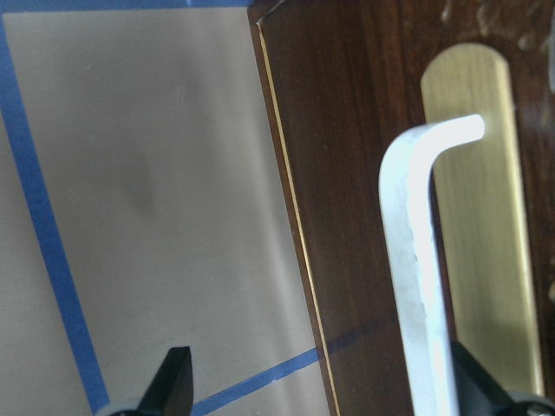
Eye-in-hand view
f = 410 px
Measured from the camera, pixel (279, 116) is 9.9 inches away.
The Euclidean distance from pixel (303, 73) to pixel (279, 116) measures 1.6 inches.
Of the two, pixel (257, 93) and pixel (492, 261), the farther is pixel (257, 93).
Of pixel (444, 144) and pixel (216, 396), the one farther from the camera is pixel (216, 396).
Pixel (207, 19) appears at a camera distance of 9.8 inches.
